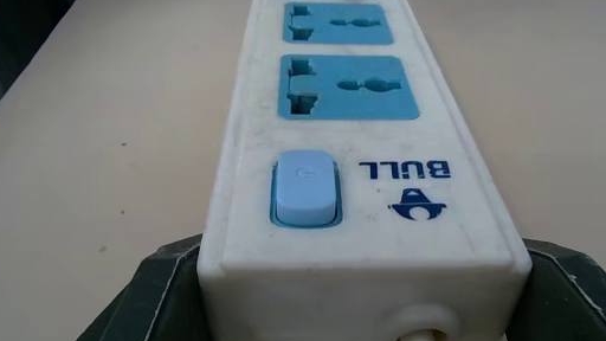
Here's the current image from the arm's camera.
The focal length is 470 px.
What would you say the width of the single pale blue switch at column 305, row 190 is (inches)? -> Best guess: 0.5 in.
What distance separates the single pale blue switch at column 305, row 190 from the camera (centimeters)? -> Its depth is about 8.2 cm.
